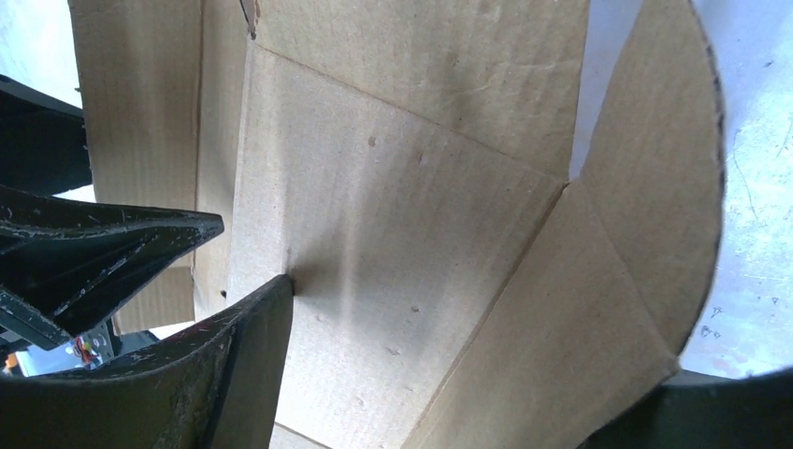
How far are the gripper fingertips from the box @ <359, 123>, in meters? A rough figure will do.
Measured from the fingertips, the box @ <359, 123> is 0.06 meters away.
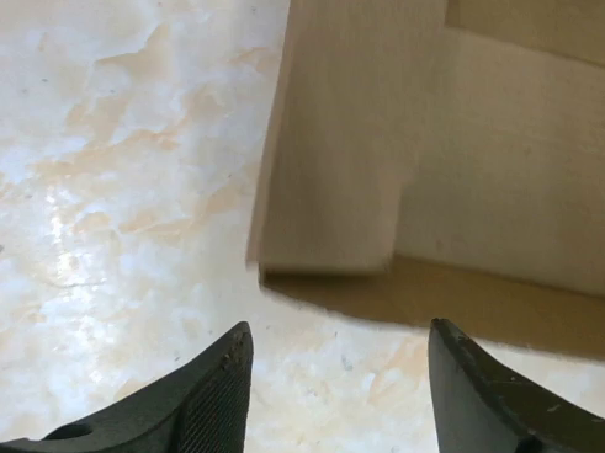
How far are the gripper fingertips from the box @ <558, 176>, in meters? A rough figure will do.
Measured from the fingertips, the box @ <558, 176> is 0.11 meters away.
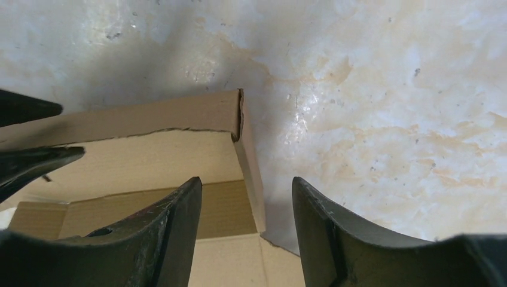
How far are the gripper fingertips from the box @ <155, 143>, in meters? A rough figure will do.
Measured from the fingertips, the box @ <155, 143> is 0.09 meters away.
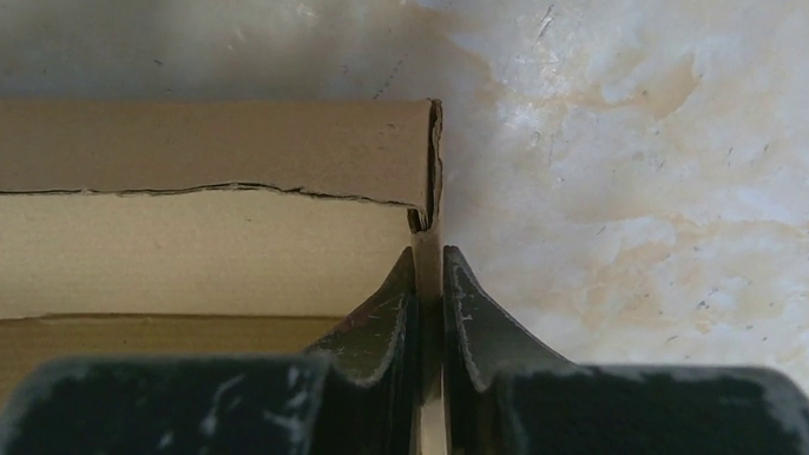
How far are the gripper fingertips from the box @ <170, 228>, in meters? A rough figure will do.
Measured from the fingertips, the box @ <170, 228> is 0.08 meters away.
